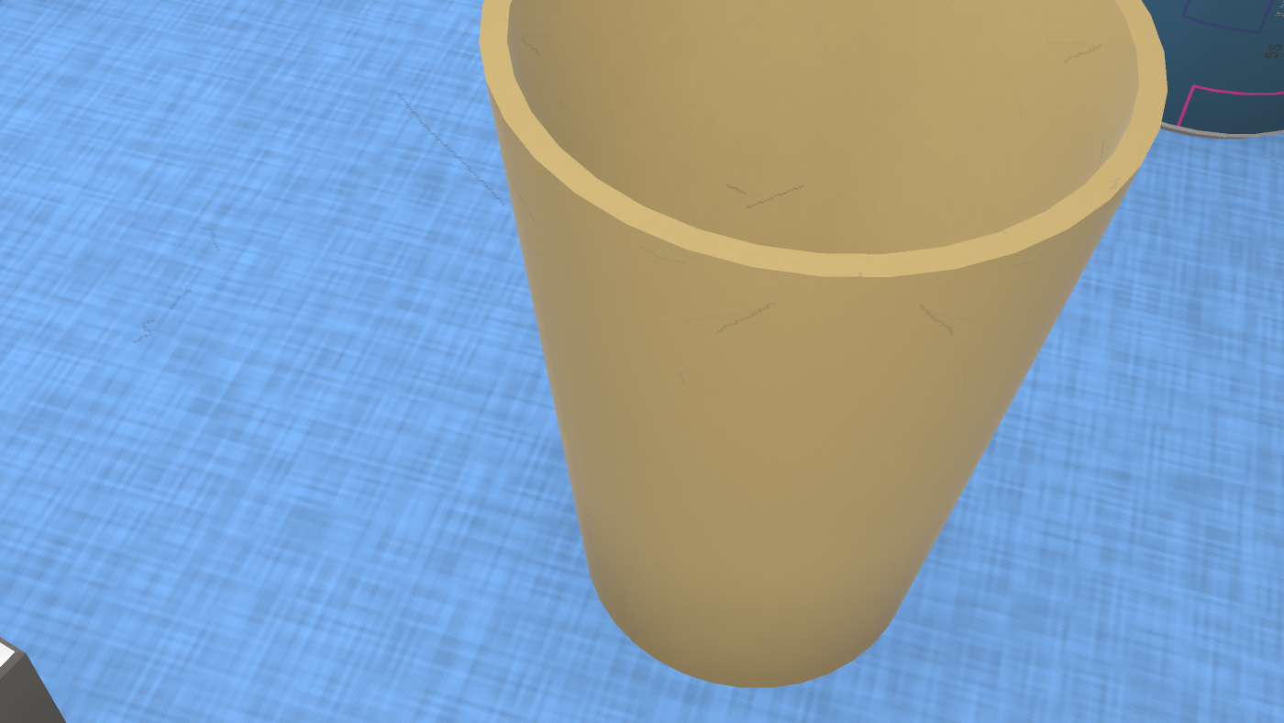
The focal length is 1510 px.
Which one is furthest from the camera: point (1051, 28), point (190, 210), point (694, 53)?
point (190, 210)

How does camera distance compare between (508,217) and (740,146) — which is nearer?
(740,146)

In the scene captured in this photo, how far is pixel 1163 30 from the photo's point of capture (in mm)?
291

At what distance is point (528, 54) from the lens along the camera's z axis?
0.176 metres

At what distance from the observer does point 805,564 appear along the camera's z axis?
0.192m

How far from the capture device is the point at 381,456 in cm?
25.3

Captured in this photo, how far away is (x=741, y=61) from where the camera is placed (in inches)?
8.16

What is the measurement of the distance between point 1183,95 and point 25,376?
223 mm

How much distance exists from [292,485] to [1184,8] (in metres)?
0.186

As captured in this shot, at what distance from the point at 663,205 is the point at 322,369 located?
0.255ft

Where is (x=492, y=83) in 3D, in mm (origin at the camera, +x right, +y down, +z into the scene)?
(-16, -29, 158)

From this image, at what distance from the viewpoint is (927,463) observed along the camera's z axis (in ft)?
0.584

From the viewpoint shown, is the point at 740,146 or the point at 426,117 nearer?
the point at 740,146

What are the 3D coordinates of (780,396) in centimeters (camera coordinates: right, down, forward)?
(1.5, 0.4, 16.0)

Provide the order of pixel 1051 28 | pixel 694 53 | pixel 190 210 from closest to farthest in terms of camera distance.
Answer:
pixel 1051 28
pixel 694 53
pixel 190 210

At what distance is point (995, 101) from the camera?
0.195 meters

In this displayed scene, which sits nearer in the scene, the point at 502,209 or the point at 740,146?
the point at 740,146

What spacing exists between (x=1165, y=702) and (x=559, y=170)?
0.136 metres

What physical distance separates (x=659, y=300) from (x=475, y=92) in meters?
0.171

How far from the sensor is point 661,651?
0.741 ft

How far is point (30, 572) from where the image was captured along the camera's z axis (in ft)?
0.777

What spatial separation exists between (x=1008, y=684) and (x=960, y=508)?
0.105 ft

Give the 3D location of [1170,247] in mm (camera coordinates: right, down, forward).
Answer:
(101, -22, 289)
